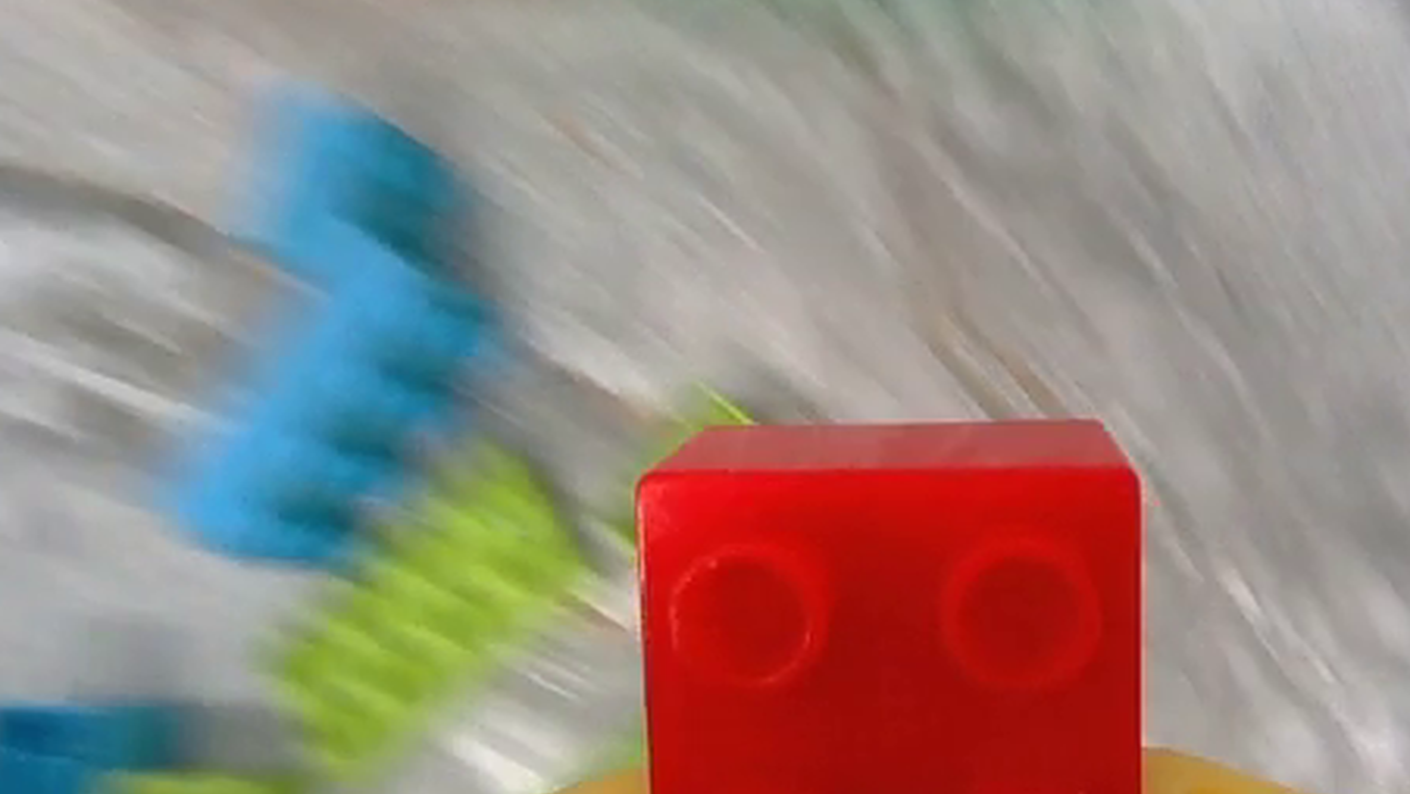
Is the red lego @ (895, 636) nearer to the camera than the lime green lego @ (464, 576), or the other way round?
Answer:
The red lego
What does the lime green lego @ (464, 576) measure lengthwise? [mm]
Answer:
Around 66 millimetres
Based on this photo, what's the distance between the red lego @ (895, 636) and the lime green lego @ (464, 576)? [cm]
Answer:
Around 17.6 centimetres
